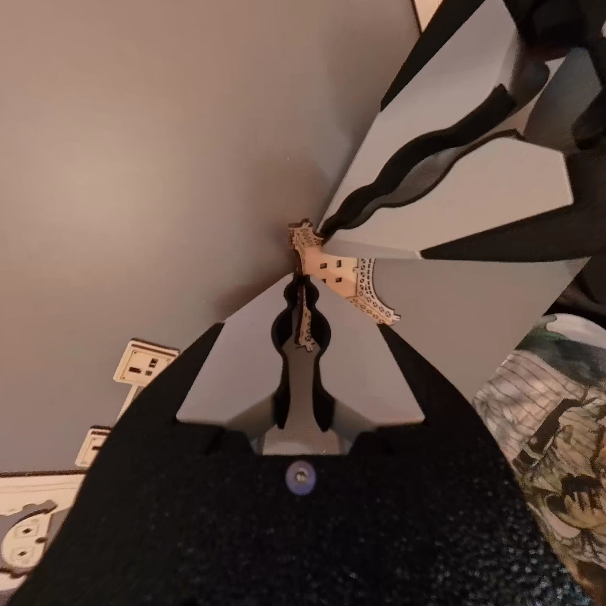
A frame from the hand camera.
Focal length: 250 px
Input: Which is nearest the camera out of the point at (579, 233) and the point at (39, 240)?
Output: the point at (579, 233)
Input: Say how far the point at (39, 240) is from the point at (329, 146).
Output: around 14.4 cm
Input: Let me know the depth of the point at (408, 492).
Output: around 4.8 cm
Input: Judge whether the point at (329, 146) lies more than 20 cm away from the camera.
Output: no
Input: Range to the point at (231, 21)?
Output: around 10.8 cm
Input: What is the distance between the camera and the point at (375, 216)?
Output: around 10.6 cm
